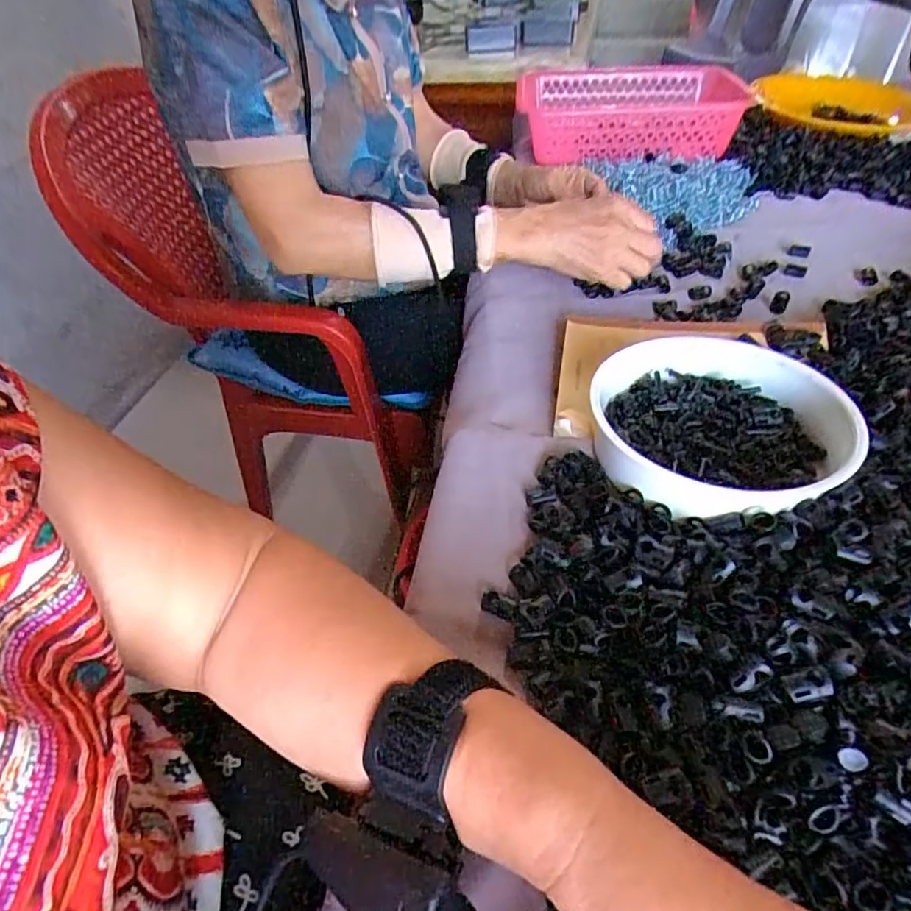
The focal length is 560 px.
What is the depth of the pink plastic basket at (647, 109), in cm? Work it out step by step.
Edge pixels: (515, 114), (753, 103)
Physical span ≈ 32.4 cm
Span in pixels = √((753 − 515)² + (114 − 103)²) = 238 px
Distance = focal length × physical span ÷ span in pixels = 560 × 32.4 ÷ 238 = 76.2 cm
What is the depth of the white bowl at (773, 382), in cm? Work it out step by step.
Edge pixels: (593, 427), (866, 427)
Physical span ≈ 18.6 cm
Span in pixels = 866 − 593 = 273 px
Distance = focal length × physical span ÷ span in pixels = 560 × 18.6 ÷ 273 = 38.2 cm
